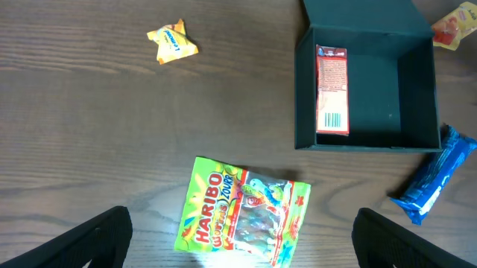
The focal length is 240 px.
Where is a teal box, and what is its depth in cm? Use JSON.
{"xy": [380, 28], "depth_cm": 37.1}
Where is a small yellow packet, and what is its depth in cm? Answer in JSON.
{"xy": [177, 48], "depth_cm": 38.0}
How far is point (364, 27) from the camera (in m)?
0.369
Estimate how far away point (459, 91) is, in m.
0.454
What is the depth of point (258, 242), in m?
0.356
